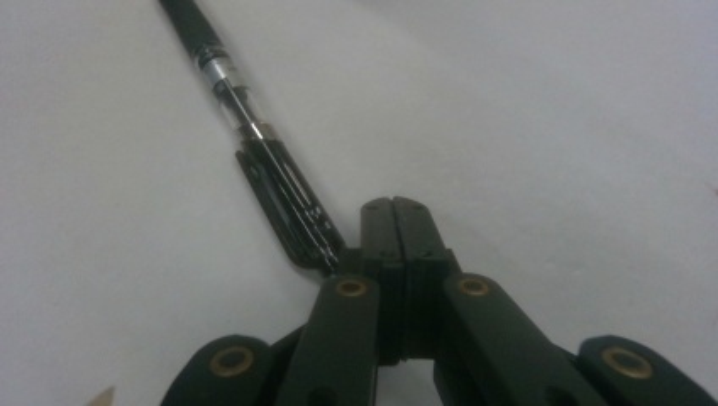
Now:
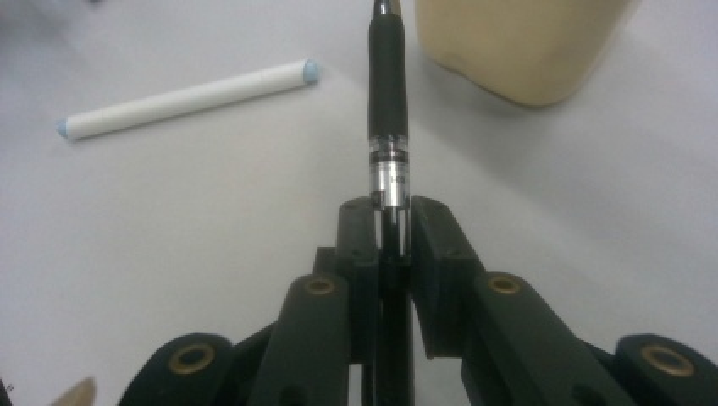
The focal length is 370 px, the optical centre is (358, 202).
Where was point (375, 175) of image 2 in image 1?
moved
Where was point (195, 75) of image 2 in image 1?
out of view
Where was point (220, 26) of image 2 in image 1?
out of view
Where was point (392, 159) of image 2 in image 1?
moved
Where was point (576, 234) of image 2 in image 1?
[434, 55]
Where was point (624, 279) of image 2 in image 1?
[479, 96]
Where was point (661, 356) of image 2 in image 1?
on the gripper
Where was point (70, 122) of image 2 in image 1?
out of view
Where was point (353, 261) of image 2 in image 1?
on the gripper
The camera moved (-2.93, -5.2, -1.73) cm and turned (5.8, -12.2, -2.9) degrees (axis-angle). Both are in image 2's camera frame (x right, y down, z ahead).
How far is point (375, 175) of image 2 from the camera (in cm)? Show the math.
In image 1: it moved, so can't triangulate
Depth ≈ 9.0 cm
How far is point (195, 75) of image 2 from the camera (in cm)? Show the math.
In image 1: out of view, so can't triangulate
Depth ≈ 21.6 cm
